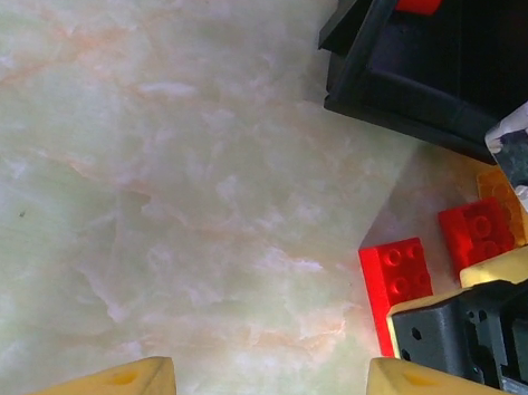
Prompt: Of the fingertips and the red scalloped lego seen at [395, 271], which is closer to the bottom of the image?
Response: The fingertips

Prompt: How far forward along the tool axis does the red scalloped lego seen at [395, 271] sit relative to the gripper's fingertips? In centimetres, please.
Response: ~13.1 centimetres

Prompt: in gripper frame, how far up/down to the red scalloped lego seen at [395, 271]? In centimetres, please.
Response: Down 7.4 centimetres

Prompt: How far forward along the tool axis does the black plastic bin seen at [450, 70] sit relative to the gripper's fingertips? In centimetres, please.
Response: ~25.1 centimetres

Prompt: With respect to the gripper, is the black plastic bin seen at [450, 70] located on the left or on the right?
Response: Right

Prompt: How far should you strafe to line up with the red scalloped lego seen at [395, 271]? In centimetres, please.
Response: Right 6.9 centimetres

